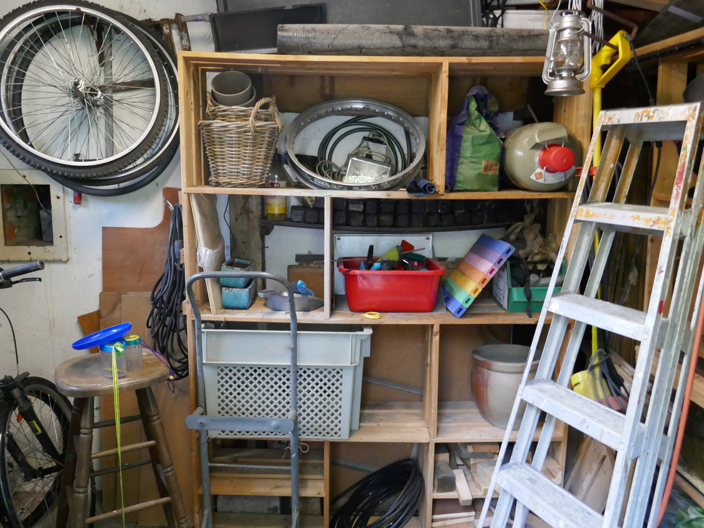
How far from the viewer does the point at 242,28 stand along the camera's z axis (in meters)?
2.08

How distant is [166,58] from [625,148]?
1.91m

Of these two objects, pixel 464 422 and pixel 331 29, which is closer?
pixel 331 29

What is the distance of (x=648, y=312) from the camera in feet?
4.07

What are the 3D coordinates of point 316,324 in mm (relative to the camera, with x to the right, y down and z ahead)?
(-152, 261, 2266)

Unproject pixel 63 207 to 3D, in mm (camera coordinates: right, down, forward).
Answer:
(-1321, -257, 2400)

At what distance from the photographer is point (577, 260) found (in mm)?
1514

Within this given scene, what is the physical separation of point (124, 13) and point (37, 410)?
186 cm

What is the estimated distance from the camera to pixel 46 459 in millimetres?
2275

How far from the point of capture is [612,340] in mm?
2155

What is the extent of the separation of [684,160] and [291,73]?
145 centimetres

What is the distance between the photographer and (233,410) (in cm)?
213

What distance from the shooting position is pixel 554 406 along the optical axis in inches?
55.2

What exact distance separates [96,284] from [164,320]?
470 millimetres

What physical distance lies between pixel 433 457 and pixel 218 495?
1.01 m

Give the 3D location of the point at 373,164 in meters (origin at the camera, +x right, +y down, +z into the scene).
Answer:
(0.09, -0.43, 2.27)

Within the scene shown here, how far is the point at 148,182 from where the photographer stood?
7.70 feet

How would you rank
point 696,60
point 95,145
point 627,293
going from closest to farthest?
point 696,60 < point 627,293 < point 95,145

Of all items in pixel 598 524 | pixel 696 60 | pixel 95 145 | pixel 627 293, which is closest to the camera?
pixel 598 524

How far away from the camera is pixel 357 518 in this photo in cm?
238

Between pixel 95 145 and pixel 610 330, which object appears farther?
pixel 95 145

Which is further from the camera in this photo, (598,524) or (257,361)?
(257,361)

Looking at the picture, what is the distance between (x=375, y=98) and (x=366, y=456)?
1691mm
